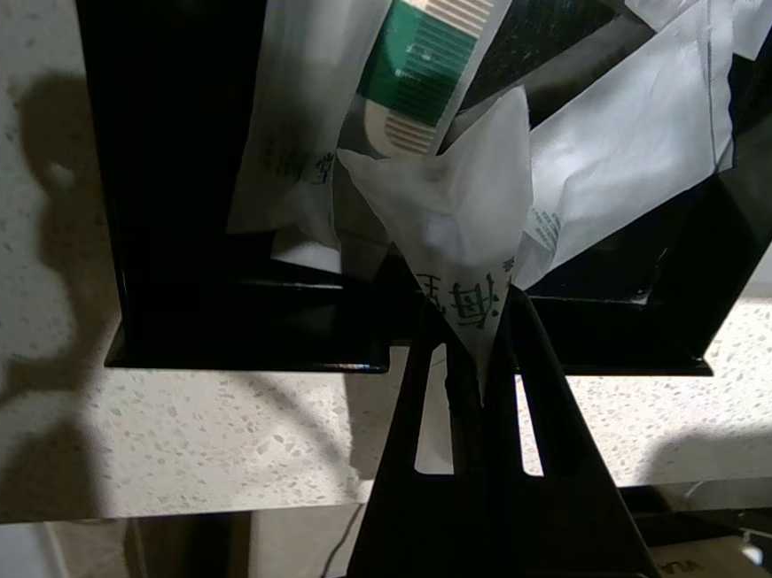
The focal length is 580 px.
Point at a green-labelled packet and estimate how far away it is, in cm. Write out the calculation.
Position in the image: (417, 62)
Edge pixels: (372, 46), (466, 90)
Size in pixels = √((466 - 372)² + (90 - 46)²) = 104 px
Real size ≈ 3.2 cm
Depth = focal length × real size / size in pixels = 580 × 3.2 / 104 = 17.8 cm
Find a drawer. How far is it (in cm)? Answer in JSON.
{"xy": [170, 265], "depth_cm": 20.1}
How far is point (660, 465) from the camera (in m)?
0.33
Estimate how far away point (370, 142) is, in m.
0.18
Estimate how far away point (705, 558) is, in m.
0.45
